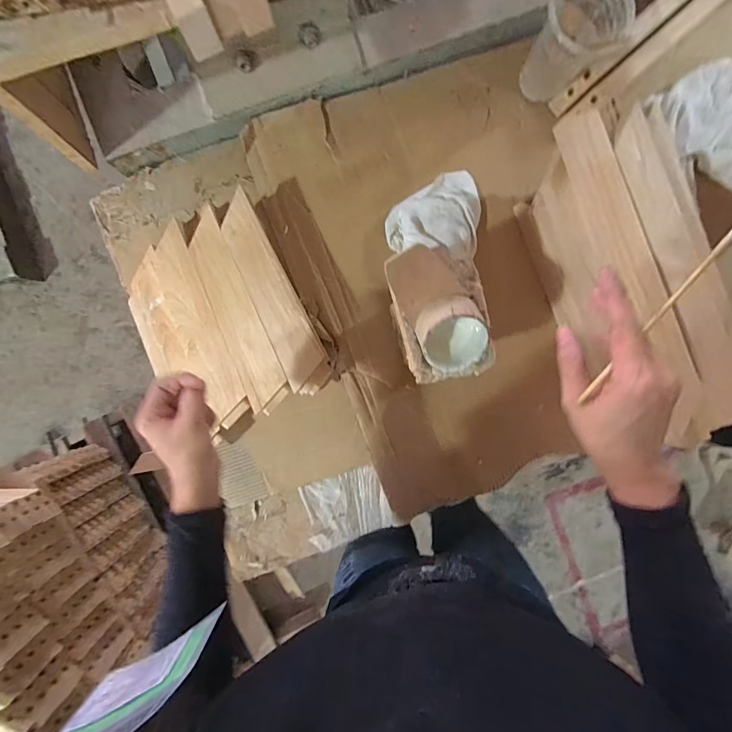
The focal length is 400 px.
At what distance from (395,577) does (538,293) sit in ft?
1.60

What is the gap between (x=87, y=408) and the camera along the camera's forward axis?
131.5 cm

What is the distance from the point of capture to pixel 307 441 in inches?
26.68

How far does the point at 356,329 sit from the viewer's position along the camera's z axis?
2.149ft

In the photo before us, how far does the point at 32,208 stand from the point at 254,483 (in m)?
1.23

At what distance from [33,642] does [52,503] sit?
288mm

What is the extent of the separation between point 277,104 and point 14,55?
12.28 inches

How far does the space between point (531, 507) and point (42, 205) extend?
6.235ft

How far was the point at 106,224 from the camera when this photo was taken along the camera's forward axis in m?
0.63

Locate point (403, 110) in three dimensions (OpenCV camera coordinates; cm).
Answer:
(6.0, -40.9, 63.4)

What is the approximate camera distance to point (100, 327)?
1297mm

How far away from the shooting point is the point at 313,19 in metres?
0.57

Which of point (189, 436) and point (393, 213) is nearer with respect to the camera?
point (189, 436)

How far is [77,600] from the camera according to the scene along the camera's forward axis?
85.9 cm

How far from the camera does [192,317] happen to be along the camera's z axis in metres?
0.57

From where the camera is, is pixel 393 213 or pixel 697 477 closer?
pixel 393 213

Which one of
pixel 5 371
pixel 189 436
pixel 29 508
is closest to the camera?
pixel 189 436

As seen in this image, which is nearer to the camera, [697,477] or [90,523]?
[90,523]

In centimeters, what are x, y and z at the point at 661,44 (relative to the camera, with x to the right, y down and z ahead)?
(47.2, -51.3, 63.3)

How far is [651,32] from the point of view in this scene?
608 millimetres

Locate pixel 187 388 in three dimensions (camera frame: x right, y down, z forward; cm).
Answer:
(-18.6, 2.4, 41.4)

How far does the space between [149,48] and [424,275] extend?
51.6 centimetres

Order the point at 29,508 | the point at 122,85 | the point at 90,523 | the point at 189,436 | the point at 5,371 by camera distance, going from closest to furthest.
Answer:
the point at 189,436 < the point at 122,85 < the point at 29,508 < the point at 90,523 < the point at 5,371
